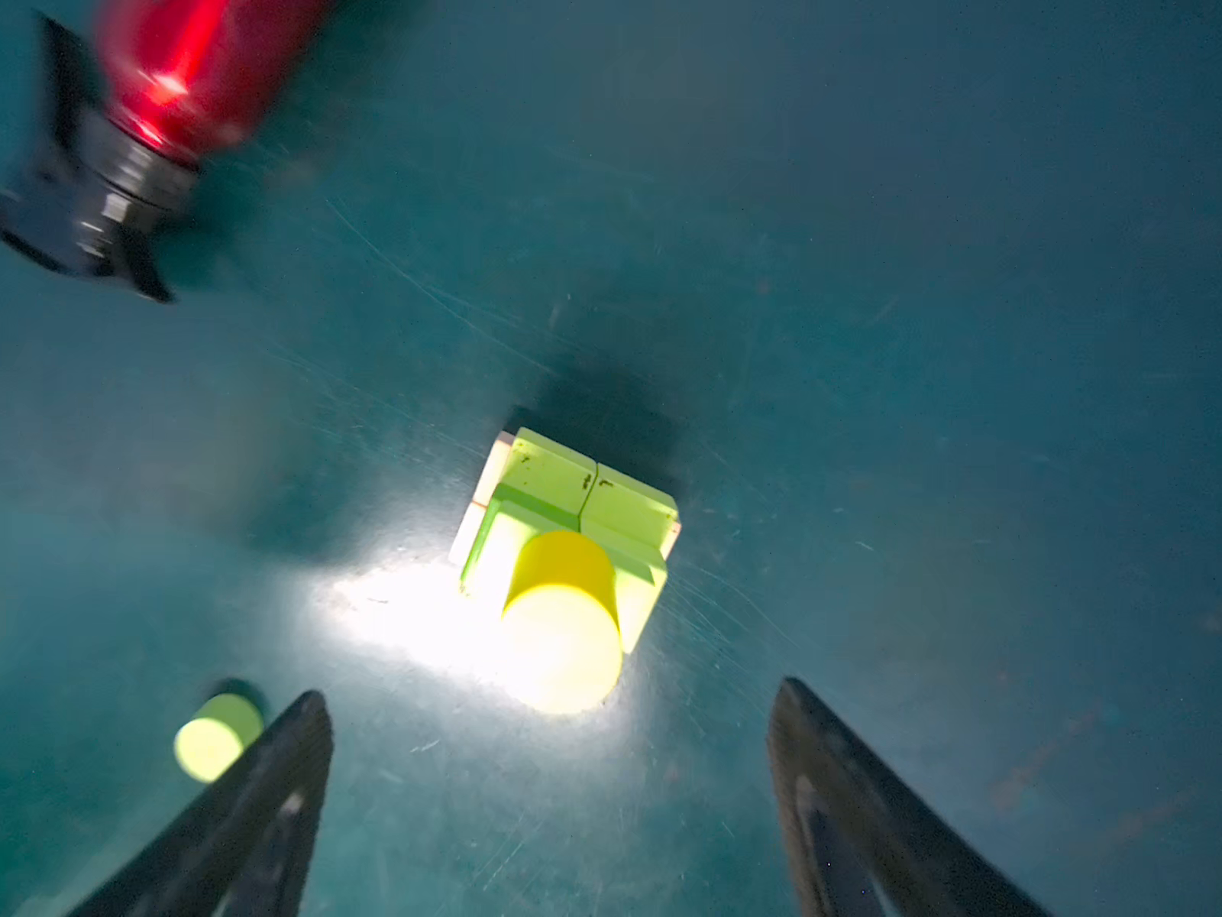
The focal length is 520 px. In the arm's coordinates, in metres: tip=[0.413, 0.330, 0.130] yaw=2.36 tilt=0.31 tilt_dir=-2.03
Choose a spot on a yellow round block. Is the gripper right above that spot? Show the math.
Yellow round block: at (559, 622)
Going straight down, the gripper lands at: (541, 633)
Gap right in the image ≈ 0.004 m
Gap up in the image ≈ 0.003 m
Image right, in the arm's axes = (cos(yaw), sin(yaw)) = (cos(2.36), sin(2.36)) = (-0.710, 0.704)
Image up, in the arm's axes = (-sin(yaw), cos(yaw)) = (-0.704, -0.710)
Move = gap right × image right + gap up × image up = 0.004 × (-0.710, 0.704) + 0.003 × (-0.704, -0.710) = (-0.005, 0.001) m
Target = tip + move = (0.413, 0.330) + (-0.005, 0.001) = (0.408, 0.331) m
Distance to move = √((-0.005)² + 0.001²) = 0.005 m
Lined up (within 0.02 m)? 0.005 < 0.02, so yes
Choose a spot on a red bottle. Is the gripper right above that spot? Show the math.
Red bottle: at (198, 59)
Going straight down, the gripper lands at: (541, 633)
Gap right in the image ≈ -0.105 m
Gap up in the image ≈ 0.137 m
Image right, in the arm's axes = (cos(yaw), sin(yaw)) = (cos(2.36), sin(2.36)) = (-0.710, 0.704)
Image up, in the arm's axes = (-sin(yaw), cos(yaw)) = (-0.704, -0.710)
Move = gap right × image right + gap up × image up = -0.105 × (-0.710, 0.704) + 0.137 × (-0.704, -0.710) = (-0.022, -0.171) m
Target = tip + move = (0.413, 0.330) + (-0.022, -0.171) = (0.391, 0.159) m
Distance to move = √((-0.022)² + (-0.171)²) = 0.172 m
Lined up (within 0.02 m)? 0.172 ≥ 0.02, so no
